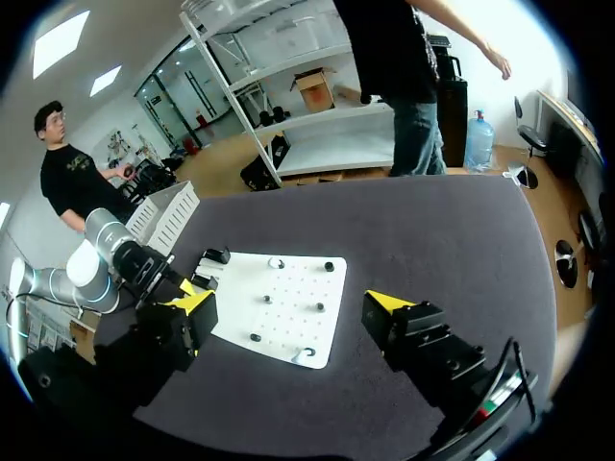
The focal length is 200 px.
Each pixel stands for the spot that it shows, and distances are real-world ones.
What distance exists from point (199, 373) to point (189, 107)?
4.461 m

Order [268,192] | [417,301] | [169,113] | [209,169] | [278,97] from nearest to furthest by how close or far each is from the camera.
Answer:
[417,301], [268,192], [278,97], [209,169], [169,113]

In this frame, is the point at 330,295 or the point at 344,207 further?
the point at 344,207

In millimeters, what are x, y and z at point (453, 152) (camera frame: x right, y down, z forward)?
(1184, -541, 1117)

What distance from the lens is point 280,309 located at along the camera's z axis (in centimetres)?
27.0

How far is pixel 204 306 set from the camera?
3.45 inches

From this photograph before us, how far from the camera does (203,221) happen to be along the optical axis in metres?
0.517

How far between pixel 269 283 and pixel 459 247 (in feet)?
0.977

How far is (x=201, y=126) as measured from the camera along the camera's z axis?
3.670 metres

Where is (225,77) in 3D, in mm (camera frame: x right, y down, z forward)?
(-1174, -2459, 2599)

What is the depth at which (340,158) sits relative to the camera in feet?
4.923

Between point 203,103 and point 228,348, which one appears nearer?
point 228,348

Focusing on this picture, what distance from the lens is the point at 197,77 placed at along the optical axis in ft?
8.712

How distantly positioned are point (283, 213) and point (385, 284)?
0.795 feet

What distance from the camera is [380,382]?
0.540 feet

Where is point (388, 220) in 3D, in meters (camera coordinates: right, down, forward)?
(0.151, -0.006, 0.307)

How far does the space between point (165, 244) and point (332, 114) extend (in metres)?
1.193

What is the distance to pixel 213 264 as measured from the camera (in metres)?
0.378

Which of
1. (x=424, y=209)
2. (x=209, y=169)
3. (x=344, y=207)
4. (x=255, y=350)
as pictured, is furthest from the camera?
(x=209, y=169)

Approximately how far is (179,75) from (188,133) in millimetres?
1404

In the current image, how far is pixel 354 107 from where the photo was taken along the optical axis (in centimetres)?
109.2
